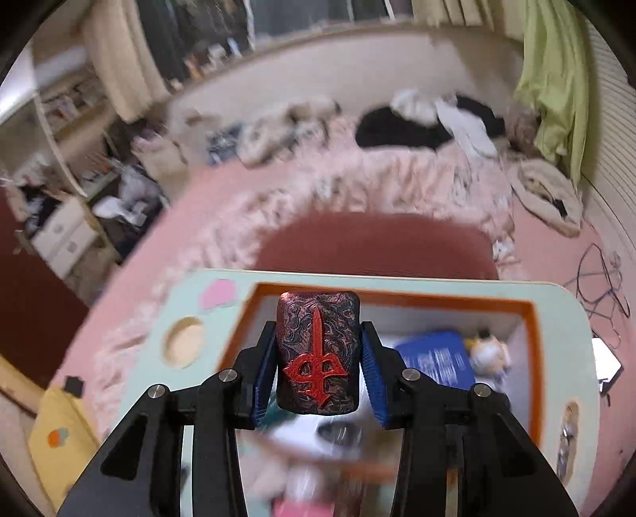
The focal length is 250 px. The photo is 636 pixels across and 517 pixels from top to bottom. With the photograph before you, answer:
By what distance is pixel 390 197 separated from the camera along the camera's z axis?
48.1 centimetres

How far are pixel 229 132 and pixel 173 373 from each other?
4.447 ft

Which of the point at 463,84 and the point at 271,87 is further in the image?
the point at 271,87

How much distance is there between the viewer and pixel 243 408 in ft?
0.209

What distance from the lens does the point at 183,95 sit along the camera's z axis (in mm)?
1139

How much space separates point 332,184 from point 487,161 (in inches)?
25.12

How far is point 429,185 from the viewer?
1.498 ft

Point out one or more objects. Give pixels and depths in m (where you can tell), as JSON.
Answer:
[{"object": "orange box", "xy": [535, 334]}, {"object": "mint table", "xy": [565, 318]}, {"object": "small plush toy", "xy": [491, 350]}, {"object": "blue packet", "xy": [437, 358]}, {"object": "small dark block", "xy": [318, 354], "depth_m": 0.097}]

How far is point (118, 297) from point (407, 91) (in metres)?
1.316

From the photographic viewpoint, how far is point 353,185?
0.500m

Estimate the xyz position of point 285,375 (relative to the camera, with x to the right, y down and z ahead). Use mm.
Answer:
(-13, 46, 97)

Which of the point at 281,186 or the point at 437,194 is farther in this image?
the point at 281,186

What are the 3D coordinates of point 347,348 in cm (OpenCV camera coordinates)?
(1.3, 3.5, 9.9)

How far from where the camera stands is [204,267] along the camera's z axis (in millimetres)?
516

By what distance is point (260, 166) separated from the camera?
1.060 meters

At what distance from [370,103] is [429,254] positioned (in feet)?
3.427

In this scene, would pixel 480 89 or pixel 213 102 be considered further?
pixel 213 102

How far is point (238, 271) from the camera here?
12.97 inches
